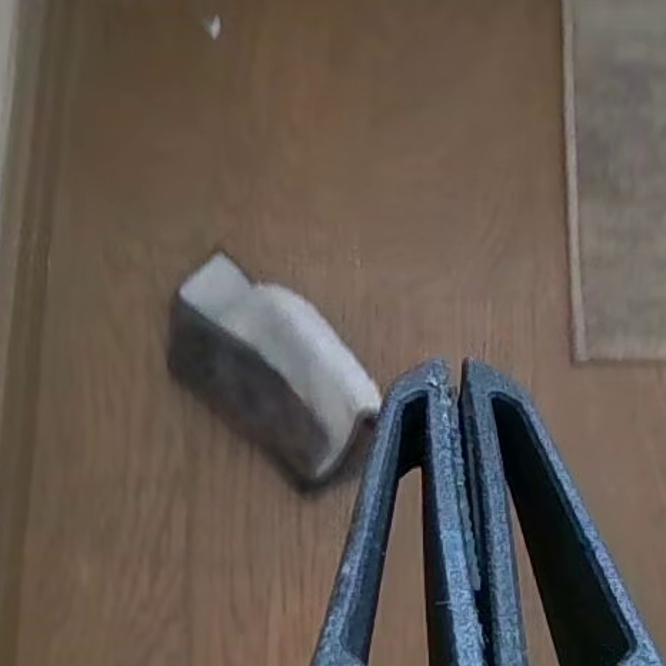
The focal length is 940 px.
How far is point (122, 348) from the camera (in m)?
0.69
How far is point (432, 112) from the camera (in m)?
0.73
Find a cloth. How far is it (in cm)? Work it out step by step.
Location: (267, 363)
Endpoints: (224, 421), (319, 312)
Size in pixels = sqrt((319 - 224)**2 + (421 - 312)**2) = 145 px
Actual size ~ 10.3 cm
Depth = focal length * actual size / size in pixels = 940 * 10.3 / 145 = 66.8 cm
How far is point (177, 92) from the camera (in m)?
0.73
